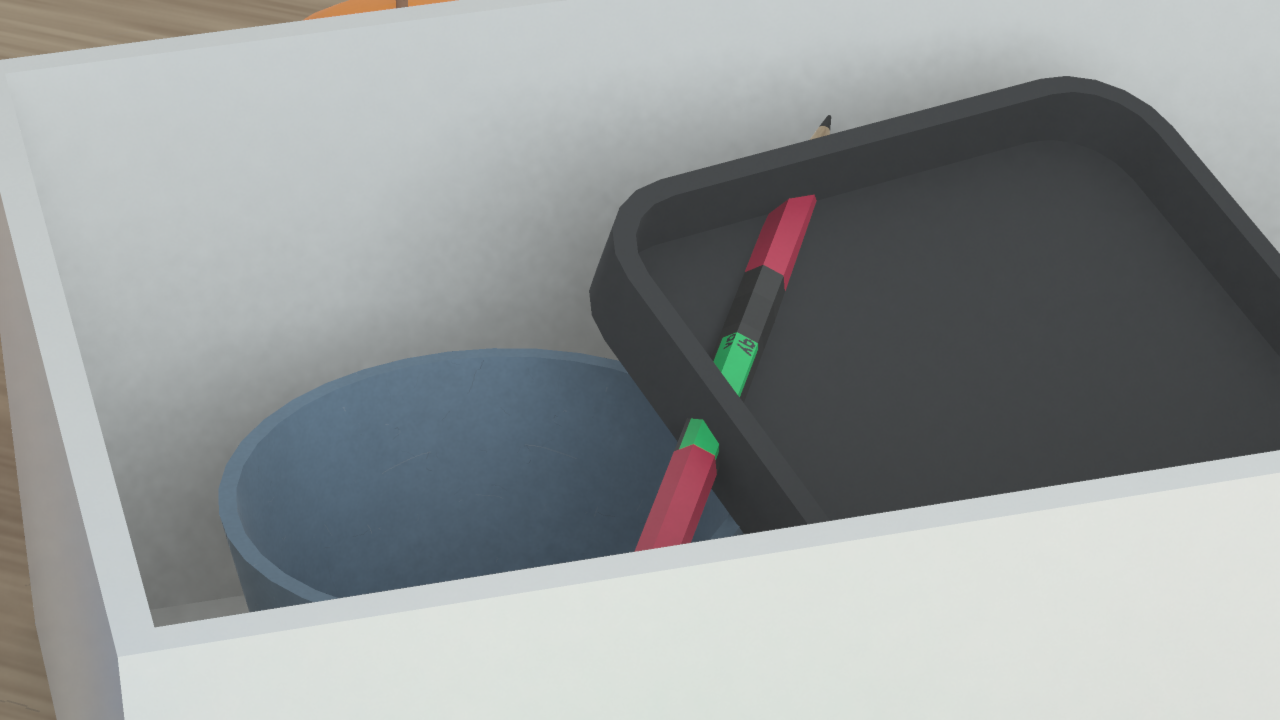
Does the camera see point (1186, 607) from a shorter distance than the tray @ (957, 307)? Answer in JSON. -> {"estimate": true}
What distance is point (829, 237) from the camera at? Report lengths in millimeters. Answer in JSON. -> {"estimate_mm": 732}
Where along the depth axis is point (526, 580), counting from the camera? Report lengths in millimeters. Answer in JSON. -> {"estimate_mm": 597}
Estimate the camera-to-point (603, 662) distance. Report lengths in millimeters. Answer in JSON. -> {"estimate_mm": 603}
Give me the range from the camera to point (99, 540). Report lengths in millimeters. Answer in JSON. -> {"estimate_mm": 610}
